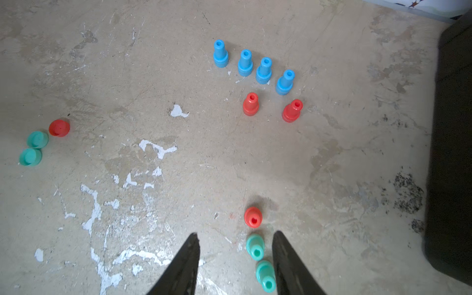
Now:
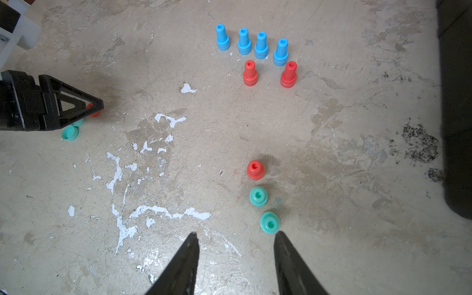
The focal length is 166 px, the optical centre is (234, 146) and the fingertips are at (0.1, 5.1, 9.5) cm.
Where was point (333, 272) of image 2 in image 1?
out of view
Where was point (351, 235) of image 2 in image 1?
[340, 284]
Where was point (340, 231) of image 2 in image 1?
[330, 280]
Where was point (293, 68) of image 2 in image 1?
[299, 108]
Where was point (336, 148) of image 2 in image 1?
[333, 194]
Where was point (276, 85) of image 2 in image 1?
[277, 118]
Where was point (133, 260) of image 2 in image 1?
out of view
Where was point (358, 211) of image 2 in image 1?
[348, 260]
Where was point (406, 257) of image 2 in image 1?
out of view
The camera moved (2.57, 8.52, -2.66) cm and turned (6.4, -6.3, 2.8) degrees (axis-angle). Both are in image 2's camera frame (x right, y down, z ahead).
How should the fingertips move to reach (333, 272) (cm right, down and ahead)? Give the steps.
Match in image 1: out of view, so can't triangulate
Depth by eye ≈ 21.0 cm
Right of the camera ≈ 12.5 cm
Down from the camera ≈ 14.8 cm
Offset = (right, down, depth) − fingertips = (12.5, 14.8, 21.0) − (0.1, 5.1, 9.5) = (12.4, 9.7, 11.5) cm
Between the fingers? no
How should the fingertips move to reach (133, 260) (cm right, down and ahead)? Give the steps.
Match in image 1: out of view, so can't triangulate
Depth by eye ≈ 24.1 cm
Right of the camera ≈ -14.8 cm
Down from the camera ≈ 15.4 cm
Offset = (right, down, depth) − fingertips = (-14.8, 15.4, 24.1) − (0.1, 5.1, 9.5) = (-14.9, 10.3, 14.6) cm
Between the fingers? no
